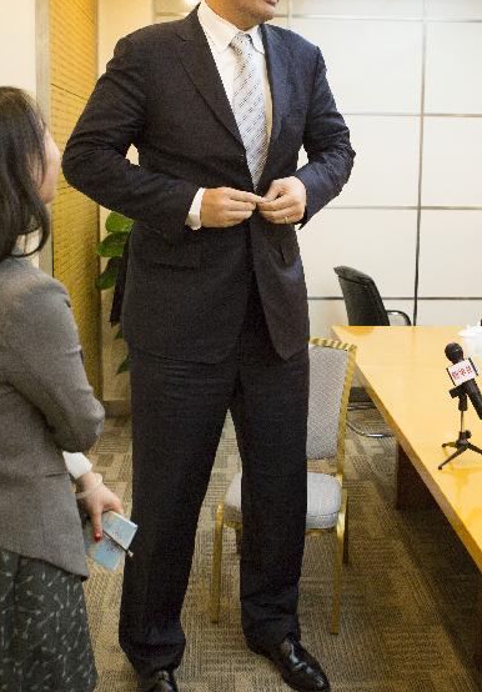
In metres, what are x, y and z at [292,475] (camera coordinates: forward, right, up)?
(2.24, 0.14, -0.36)

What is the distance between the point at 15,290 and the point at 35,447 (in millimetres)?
251

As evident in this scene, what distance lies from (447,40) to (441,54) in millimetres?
92

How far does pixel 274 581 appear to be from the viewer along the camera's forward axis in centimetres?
232

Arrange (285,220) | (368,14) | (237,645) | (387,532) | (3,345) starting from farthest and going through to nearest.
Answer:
(368,14)
(387,532)
(237,645)
(285,220)
(3,345)

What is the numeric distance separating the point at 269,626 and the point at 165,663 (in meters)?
0.33

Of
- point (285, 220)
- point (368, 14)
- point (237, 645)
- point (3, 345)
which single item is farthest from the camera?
point (368, 14)

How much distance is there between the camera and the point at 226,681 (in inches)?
93.1

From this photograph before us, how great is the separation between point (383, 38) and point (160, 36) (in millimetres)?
3467

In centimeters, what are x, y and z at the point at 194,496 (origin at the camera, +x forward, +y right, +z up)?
(211, -12, -39)

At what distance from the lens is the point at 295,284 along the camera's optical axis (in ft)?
6.74

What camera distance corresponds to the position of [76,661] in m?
1.30

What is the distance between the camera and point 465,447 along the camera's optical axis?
197 cm

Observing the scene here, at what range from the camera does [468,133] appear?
514 centimetres

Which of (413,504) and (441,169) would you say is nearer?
(413,504)

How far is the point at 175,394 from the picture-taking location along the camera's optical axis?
2.02 meters

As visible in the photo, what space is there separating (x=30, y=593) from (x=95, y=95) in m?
1.20

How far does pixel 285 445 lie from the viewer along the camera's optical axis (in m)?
2.20

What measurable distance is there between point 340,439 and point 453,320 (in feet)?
9.56

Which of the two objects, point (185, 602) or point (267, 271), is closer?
point (267, 271)

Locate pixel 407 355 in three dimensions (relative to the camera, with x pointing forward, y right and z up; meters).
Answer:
(3.15, 0.65, -0.03)

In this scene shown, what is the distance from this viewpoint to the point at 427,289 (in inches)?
210
